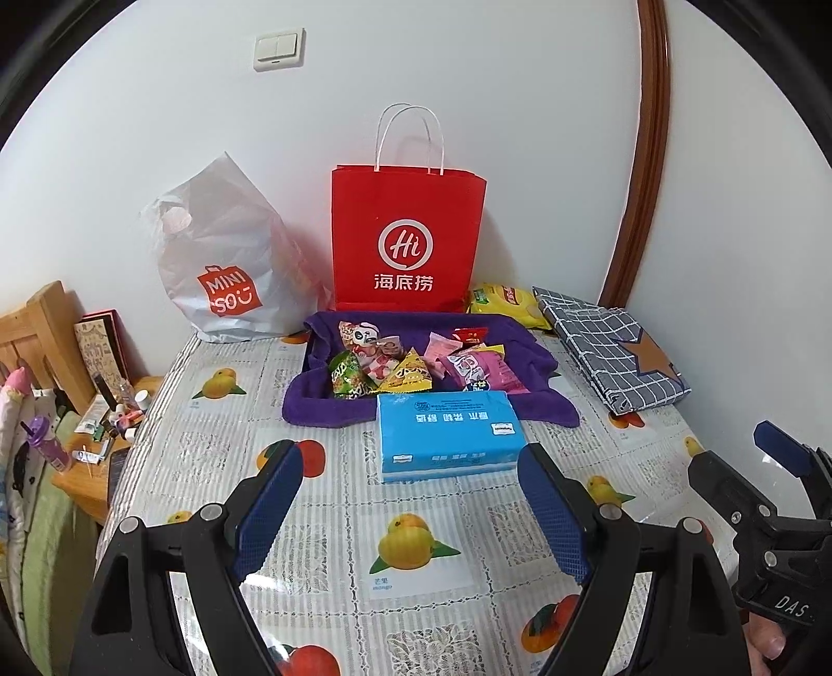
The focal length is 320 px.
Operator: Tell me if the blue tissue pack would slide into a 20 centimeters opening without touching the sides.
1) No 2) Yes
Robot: 2)
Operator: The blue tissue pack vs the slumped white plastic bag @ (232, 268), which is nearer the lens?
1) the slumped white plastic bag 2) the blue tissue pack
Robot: 2)
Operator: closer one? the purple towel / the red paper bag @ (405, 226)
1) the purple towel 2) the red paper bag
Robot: 1)
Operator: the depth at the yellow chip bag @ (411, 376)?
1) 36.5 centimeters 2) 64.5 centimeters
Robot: 1)
